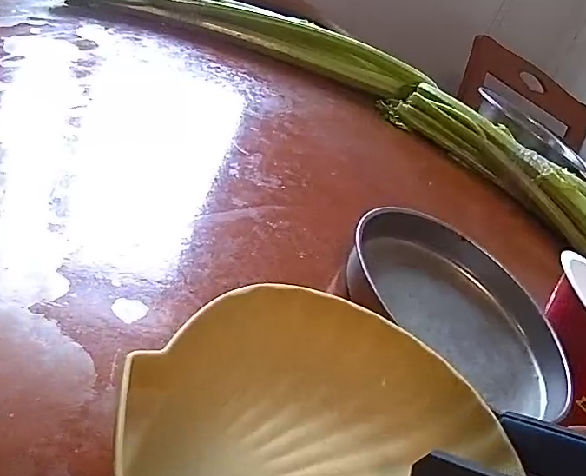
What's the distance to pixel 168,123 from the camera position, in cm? The camera is 31.7 centimeters from pixel 168,123.
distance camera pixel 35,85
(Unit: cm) I'd say 30.2 centimeters.
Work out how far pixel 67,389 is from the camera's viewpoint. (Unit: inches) Roughly 5.6 inches from the viewpoint.
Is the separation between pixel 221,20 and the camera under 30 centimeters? Nope.
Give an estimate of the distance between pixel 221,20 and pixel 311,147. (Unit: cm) ~23.4 centimeters
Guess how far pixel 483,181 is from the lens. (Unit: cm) The depth is 53.2 centimeters.
